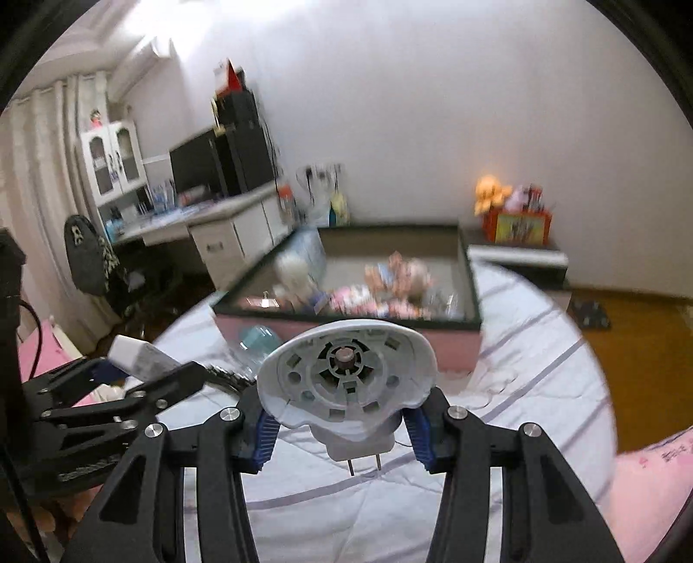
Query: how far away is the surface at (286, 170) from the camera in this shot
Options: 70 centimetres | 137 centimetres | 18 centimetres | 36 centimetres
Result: 137 centimetres
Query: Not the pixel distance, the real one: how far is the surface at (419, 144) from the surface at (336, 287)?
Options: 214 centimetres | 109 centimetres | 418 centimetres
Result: 109 centimetres
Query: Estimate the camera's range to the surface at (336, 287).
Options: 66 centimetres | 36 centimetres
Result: 36 centimetres
